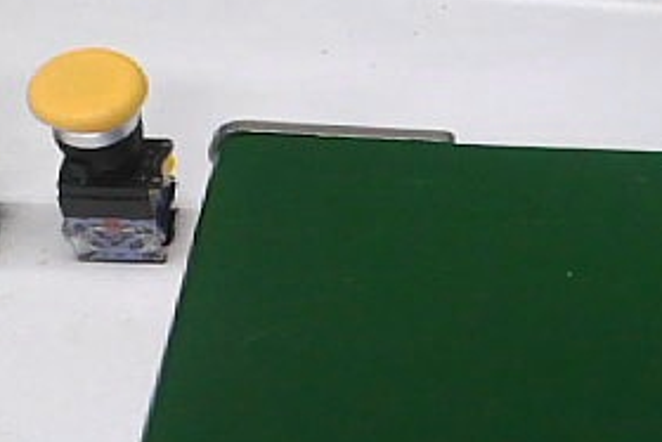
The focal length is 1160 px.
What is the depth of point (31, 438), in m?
0.383
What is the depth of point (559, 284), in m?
0.349
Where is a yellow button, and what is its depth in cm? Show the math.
Pixel: (88, 91)
Edges: (29, 89), (147, 89)
Span in the image = 147 - 29 = 118 px
Actual span ≈ 3.7 cm
Depth = focal length × actual span / span in the image = 1160 × 3.7 / 118 = 36.4 cm
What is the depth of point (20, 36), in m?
0.513
